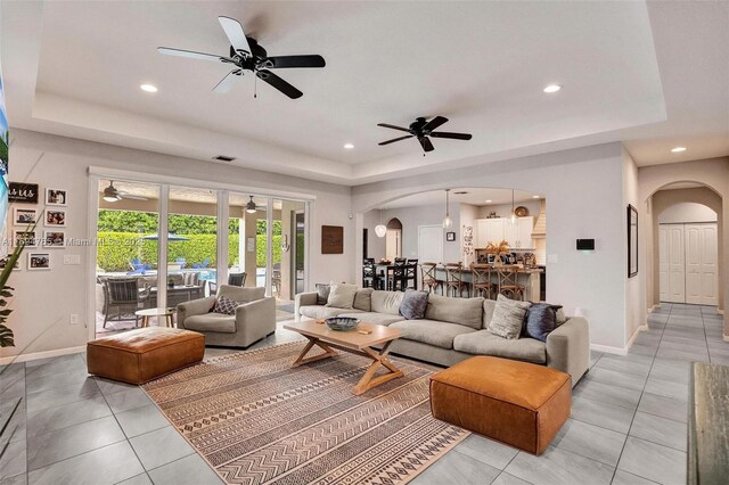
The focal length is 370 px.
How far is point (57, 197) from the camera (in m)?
4.598
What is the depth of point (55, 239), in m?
4.586
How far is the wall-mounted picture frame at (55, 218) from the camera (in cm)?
459.8
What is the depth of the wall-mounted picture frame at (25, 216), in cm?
439.8
